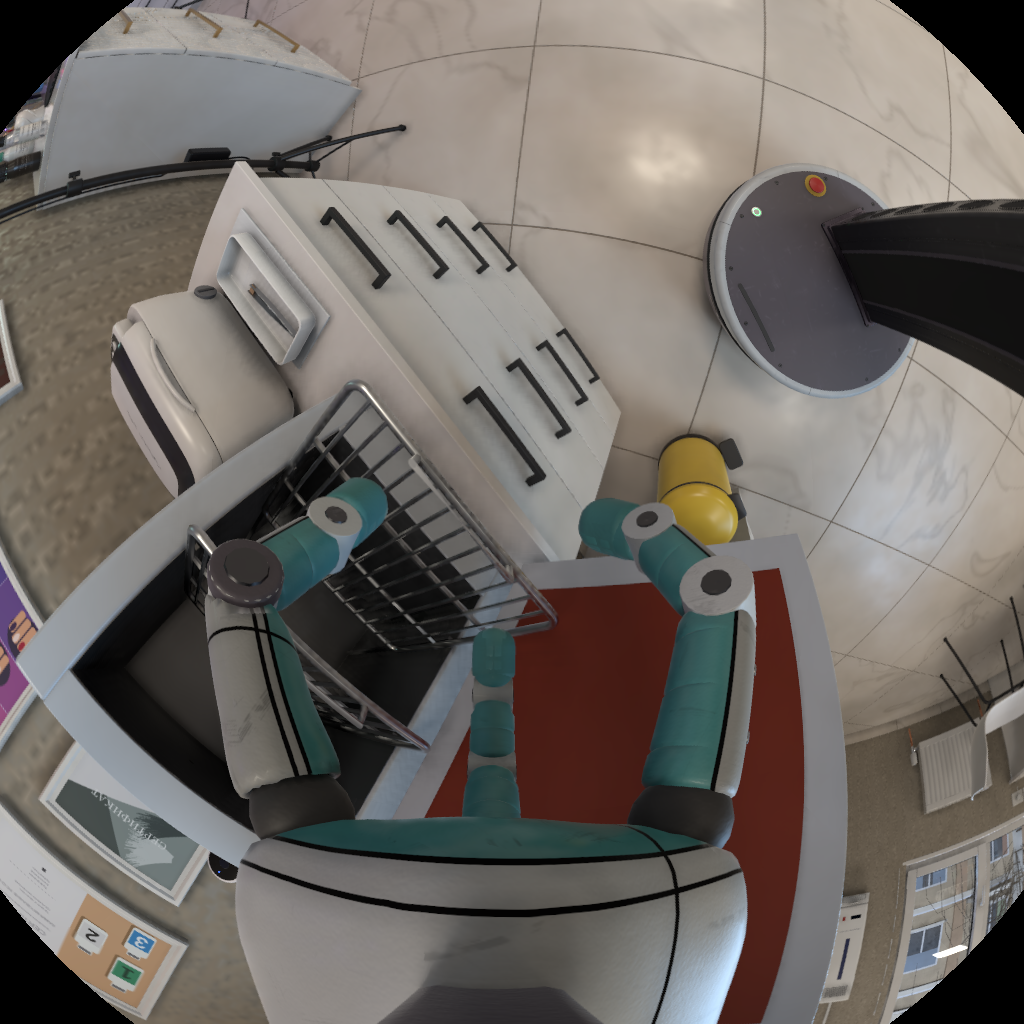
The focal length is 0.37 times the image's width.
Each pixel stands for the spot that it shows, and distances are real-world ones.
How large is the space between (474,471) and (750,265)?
26.43 inches

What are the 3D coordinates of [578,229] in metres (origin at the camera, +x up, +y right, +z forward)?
(0.730, 0.172, 0.795)

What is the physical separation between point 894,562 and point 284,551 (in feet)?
5.62

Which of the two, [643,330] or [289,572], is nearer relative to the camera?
[289,572]

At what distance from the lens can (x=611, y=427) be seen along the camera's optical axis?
2.897ft

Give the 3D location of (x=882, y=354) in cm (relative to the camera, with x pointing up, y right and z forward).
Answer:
(33.4, 78.6, 49.0)

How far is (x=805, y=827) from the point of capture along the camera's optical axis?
116 millimetres

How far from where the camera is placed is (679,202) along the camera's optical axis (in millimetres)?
662

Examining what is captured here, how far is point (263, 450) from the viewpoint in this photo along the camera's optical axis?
0.28 meters

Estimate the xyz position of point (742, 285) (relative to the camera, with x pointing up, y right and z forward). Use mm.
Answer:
(442, 449, 562)

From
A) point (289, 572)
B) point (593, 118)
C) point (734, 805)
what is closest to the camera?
point (289, 572)

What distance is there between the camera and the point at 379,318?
16.11 inches

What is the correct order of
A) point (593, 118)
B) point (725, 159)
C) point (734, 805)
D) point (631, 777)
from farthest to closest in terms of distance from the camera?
1. point (593, 118)
2. point (725, 159)
3. point (631, 777)
4. point (734, 805)

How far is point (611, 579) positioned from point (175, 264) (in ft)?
3.54

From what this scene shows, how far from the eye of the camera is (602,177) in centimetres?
68.6

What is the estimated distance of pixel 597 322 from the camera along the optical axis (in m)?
0.93

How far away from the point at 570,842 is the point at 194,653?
57.0 cm

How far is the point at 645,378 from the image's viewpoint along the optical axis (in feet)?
3.21

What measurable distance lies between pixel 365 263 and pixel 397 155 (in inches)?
32.71

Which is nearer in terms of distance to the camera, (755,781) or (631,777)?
(755,781)

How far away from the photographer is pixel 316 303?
1.157 feet

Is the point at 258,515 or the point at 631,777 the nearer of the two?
the point at 631,777

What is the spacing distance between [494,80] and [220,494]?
121.5cm
